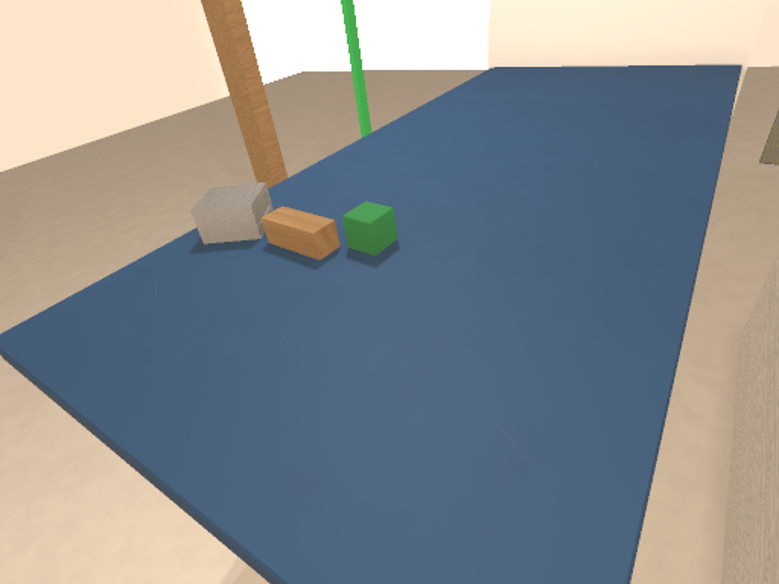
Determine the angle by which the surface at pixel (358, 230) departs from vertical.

0°

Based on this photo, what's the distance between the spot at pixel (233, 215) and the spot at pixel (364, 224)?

17.8cm

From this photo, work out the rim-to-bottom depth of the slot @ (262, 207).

0.6cm

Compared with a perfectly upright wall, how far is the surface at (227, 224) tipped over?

0°

